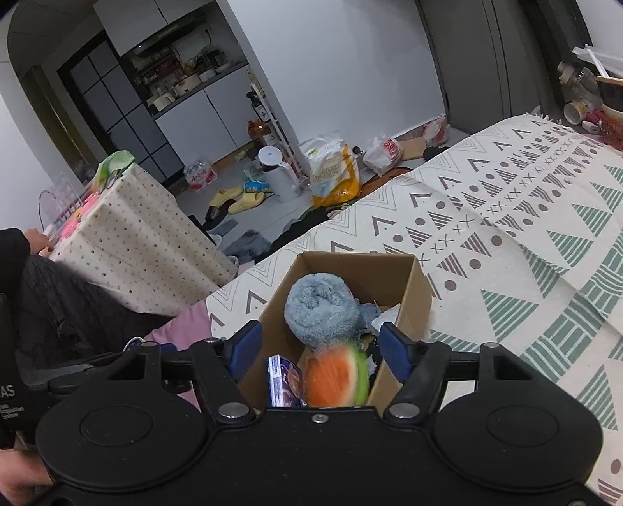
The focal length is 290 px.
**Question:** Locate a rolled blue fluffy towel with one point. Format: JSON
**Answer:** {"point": [321, 311]}

